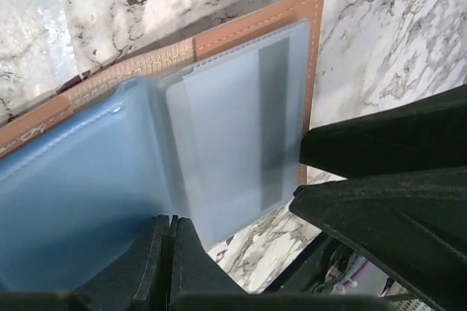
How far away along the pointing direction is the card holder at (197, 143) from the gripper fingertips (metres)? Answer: 0.017
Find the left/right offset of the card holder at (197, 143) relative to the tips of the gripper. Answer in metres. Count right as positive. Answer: 0.010
